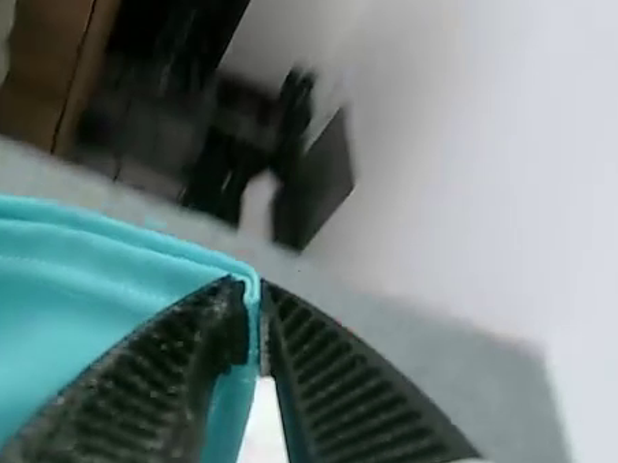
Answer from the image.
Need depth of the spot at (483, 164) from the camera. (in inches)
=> It's 30.2 in away.
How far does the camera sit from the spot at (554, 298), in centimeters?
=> Roughly 63.0 cm.
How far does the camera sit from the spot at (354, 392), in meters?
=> 0.098 m from the camera.
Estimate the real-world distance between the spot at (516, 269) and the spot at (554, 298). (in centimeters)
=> My estimate is 6.1 cm.
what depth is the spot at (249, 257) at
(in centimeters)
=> It's 54.9 cm away.
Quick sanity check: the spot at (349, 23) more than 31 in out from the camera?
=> Yes
